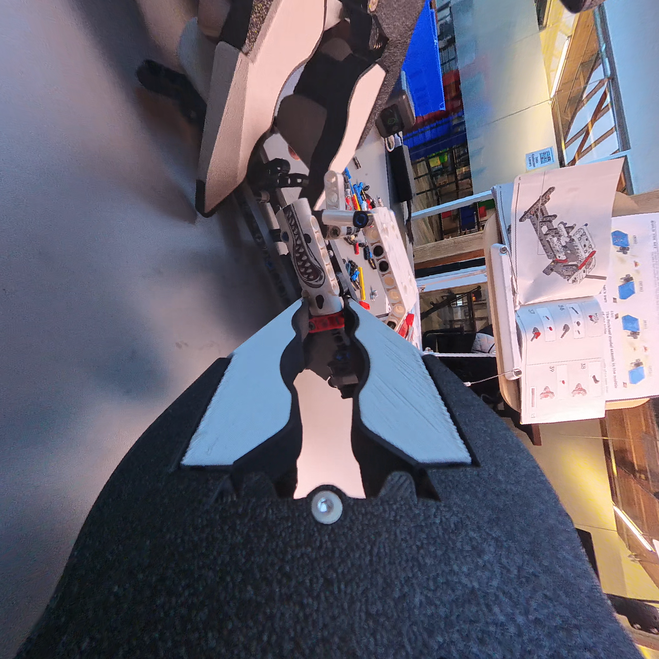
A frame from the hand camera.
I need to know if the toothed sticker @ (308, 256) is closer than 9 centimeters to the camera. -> no
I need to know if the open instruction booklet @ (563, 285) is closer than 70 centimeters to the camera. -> yes
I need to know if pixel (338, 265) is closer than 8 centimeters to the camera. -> no
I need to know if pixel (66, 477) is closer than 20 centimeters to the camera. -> yes
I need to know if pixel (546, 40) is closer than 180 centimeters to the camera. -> no
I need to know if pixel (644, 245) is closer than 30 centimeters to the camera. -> no
